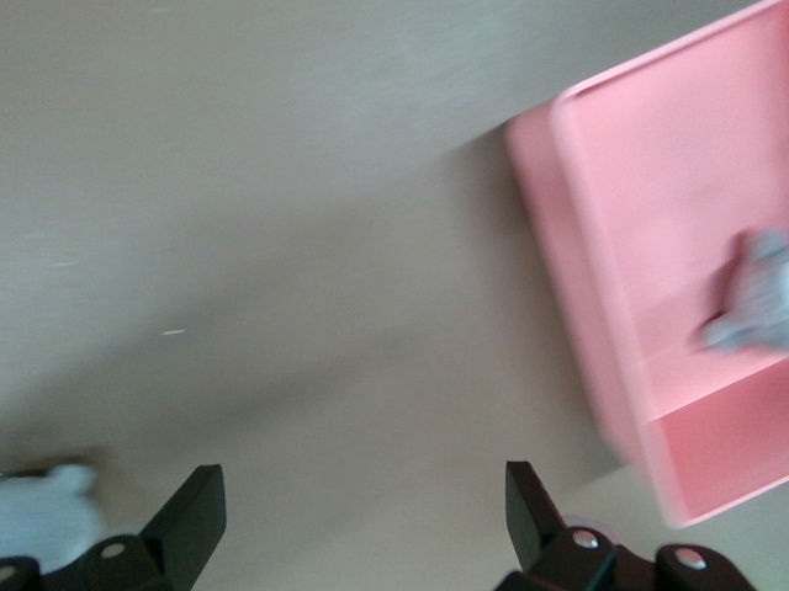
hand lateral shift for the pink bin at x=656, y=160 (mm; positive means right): 215
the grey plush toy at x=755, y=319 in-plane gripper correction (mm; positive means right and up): [290, 19]
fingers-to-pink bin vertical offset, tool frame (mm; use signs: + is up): 142
